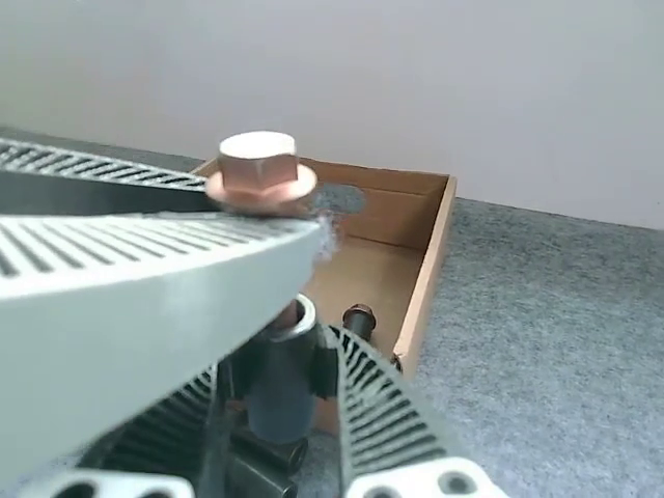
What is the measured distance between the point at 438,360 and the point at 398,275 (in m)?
0.08

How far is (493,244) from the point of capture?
381 millimetres

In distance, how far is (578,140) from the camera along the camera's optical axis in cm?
38.3

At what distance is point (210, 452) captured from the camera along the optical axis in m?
0.08

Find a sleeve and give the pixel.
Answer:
(278,389)

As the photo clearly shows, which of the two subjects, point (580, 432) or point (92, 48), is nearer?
point (580, 432)

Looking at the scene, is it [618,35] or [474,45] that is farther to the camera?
[474,45]

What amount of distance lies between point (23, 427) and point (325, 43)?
1.388ft

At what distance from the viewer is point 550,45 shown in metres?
0.36

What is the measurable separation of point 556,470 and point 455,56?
1.005 feet

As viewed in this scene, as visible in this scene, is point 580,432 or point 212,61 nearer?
point 580,432

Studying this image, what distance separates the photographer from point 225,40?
45.2cm

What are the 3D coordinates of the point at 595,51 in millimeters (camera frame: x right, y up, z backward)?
(200, 140, -348)

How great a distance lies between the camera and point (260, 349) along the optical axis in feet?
0.36

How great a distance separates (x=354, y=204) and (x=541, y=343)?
0.547ft

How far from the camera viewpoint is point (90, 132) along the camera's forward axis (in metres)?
0.58

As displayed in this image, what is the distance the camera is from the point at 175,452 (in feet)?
0.27

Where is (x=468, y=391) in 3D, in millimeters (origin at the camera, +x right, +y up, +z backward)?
(79, -82, -259)
